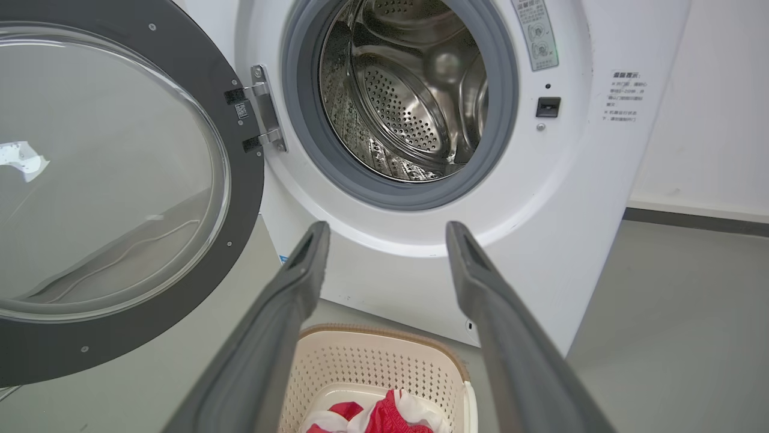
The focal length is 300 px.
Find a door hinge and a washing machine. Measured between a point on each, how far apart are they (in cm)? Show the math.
Door hinge: pixel (271, 134), depth ≈ 49.7 cm
Washing machine: pixel (388, 118), depth ≈ 81.0 cm
Offset in the image plane ≈ 24.0 cm
Depth offset = 81.0 − 49.7 = 31.3 cm
Straight-line distance = √(offset in the image plane² + depth offset²) = √(24.0² + 31.3²) = 39.4 cm
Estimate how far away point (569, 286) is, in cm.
41.4
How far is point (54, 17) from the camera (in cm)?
28.9
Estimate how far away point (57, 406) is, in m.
0.590
